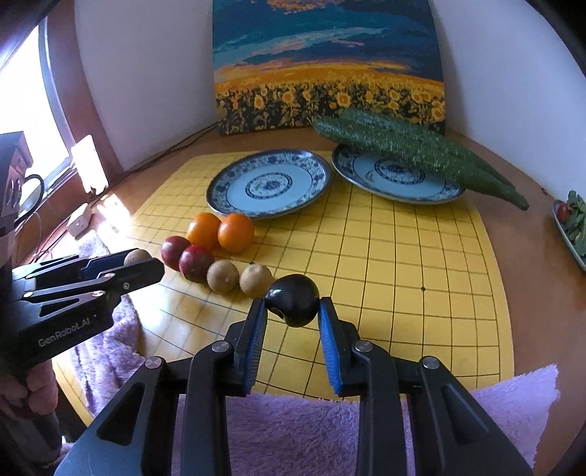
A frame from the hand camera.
**Question:** What is the distance between the camera and the long green bumpy vegetable at column 414, row 150 in millimetres? A rough figure will do. Tell me briefly.
**Answer:** Roughly 207 mm from the viewpoint.

**Question:** In this picture, how far from the camera is the dark plum-like fruit at column 292, row 304 in millimetres? A rough figure will do. Answer in a sentence.
**Answer:** The depth is 110 mm.

**Question:** Depth to point column 473, row 175, please. In millimetres, please. A rough figure will do. Tell me briefly.
**Answer:** Looks like 171 mm.

